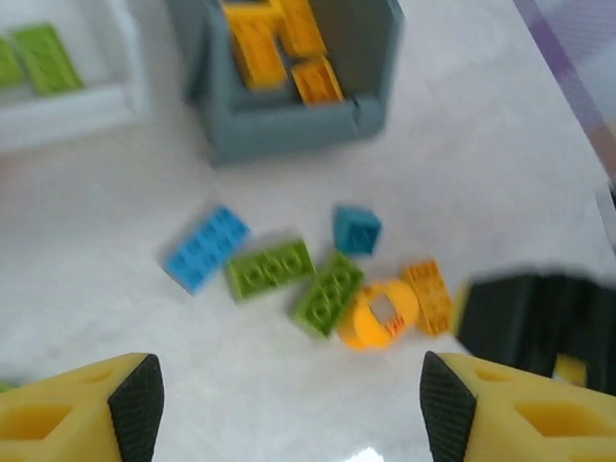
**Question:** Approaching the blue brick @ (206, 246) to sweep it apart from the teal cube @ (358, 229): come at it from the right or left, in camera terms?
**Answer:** Right.

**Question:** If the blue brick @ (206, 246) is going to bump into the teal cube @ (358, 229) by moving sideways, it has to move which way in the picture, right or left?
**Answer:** Right.

